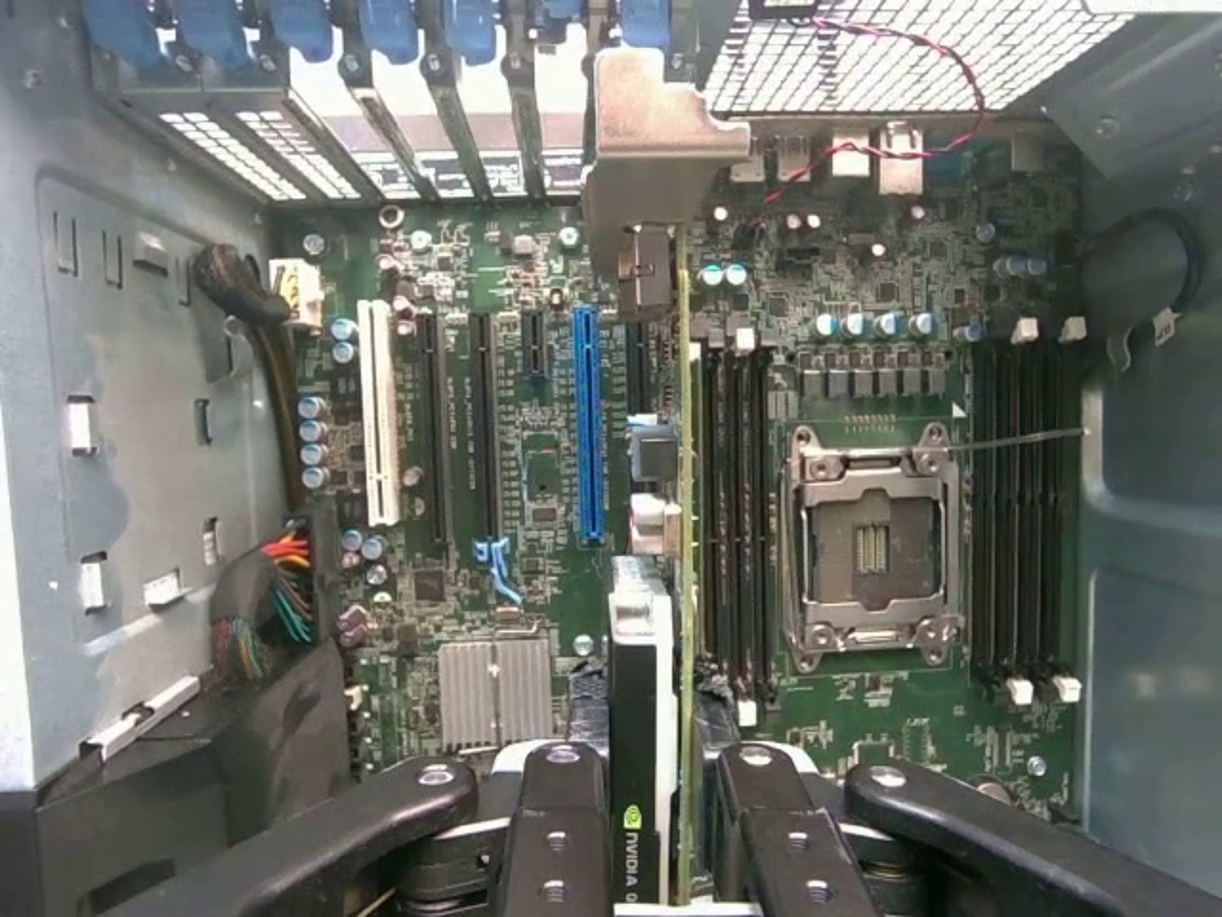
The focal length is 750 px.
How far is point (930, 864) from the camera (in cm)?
9.4
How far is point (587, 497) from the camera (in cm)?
30.0
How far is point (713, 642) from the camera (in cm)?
30.8
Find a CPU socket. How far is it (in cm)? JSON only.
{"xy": [871, 539], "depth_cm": 31.0}
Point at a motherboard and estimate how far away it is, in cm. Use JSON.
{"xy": [881, 354], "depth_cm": 30.4}
